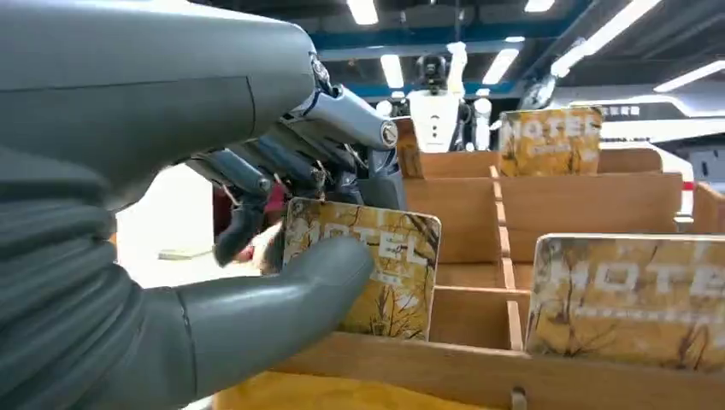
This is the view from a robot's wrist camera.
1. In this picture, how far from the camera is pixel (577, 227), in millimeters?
203
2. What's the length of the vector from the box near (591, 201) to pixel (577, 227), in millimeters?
16
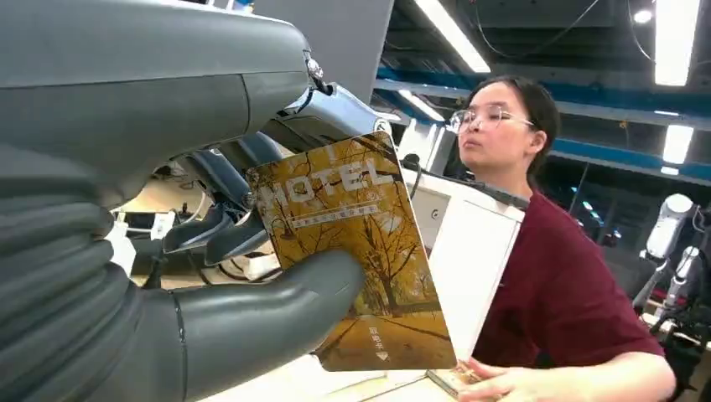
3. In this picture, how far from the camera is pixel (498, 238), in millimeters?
483
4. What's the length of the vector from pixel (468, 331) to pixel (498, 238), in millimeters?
135
